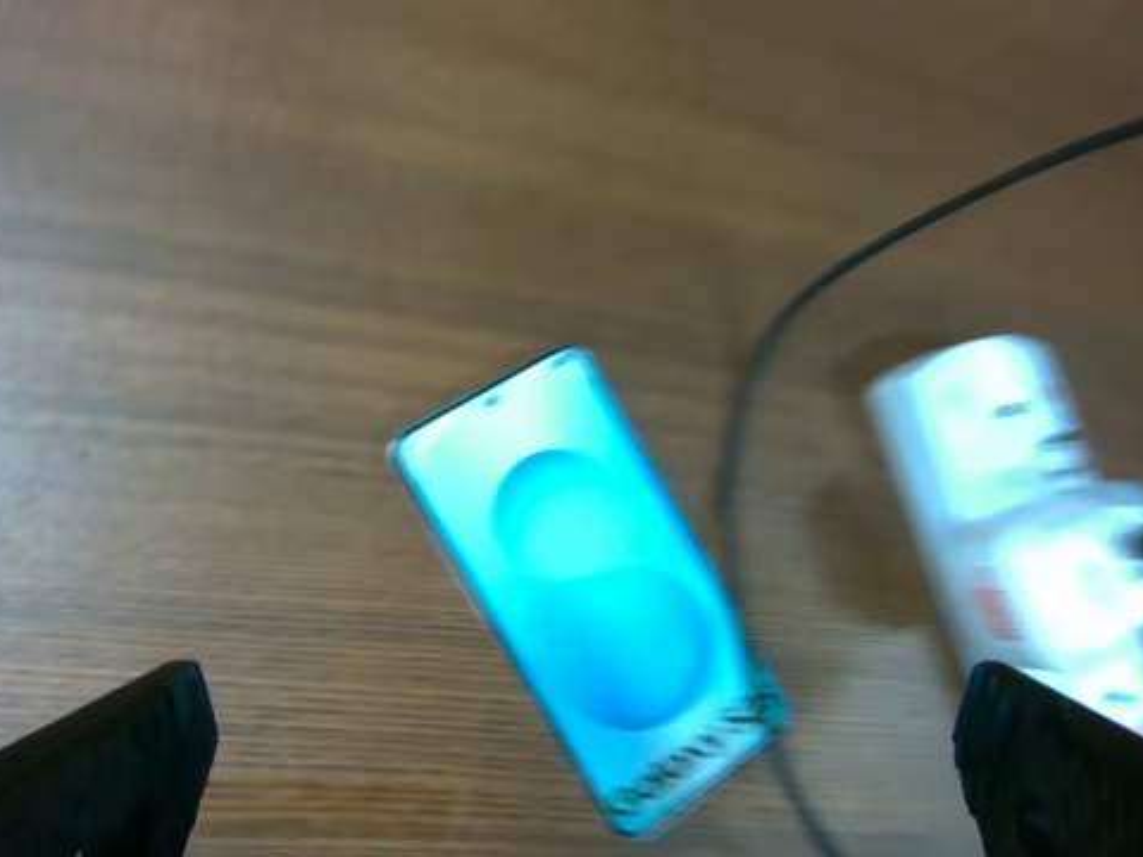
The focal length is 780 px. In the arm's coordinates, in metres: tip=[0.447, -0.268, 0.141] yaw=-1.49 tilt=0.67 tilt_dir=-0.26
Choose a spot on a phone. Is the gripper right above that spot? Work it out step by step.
Phone: at (563, 536)
Where the gripper would land: (463, 614)
Error right in the picture ≈ 0.030 m
Error up in the picture ≈ 0.025 m
Picture right, in the arm's axes = (cos(yaw), sin(yaw)) = (cos(-1.49), sin(-1.49)) = (0.081, -0.997)
Picture up, in the arm's axes = (-sin(yaw), cos(yaw)) = (0.997, 0.081)
Move = error right * picture right + error up * picture up = 0.030 * (0.081, -0.997) + 0.025 * (0.997, 0.081) = (0.027, -0.028) m
Goal = tip + move = (0.447, -0.268) + (0.027, -0.028) = (0.474, -0.296) m
Distance to move = sqrt(0.027^2 + (-0.028)^2) = 0.039 m
Lined up (within 0.02 m)? 0.039 >= 0.02, so no
